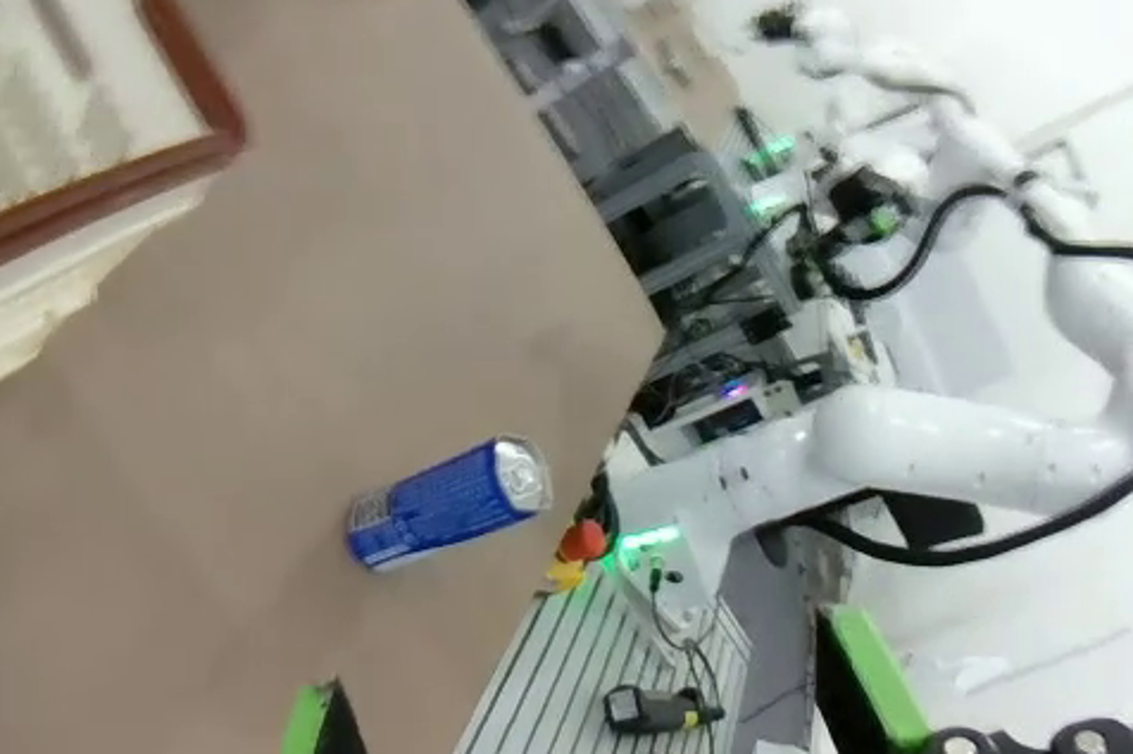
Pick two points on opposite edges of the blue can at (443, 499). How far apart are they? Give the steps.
Physical span: about 4.7 cm
Edges: (431, 468), (461, 543)
Apparent span = sqrt((461 - 431)^2 + (543 - 468)^2) = 81 px
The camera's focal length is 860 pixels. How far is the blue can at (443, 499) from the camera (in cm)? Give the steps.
Depth = focal length * physical span / apparent span = 860 * 4.7 / 81 = 49.9 cm
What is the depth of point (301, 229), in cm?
59.2
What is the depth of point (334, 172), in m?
0.65
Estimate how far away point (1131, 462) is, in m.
0.76
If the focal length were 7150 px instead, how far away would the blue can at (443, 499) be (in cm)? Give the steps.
Depth = focal length * physical span / apparent span = 7150 * 4.7 / 81 = 414.9 cm
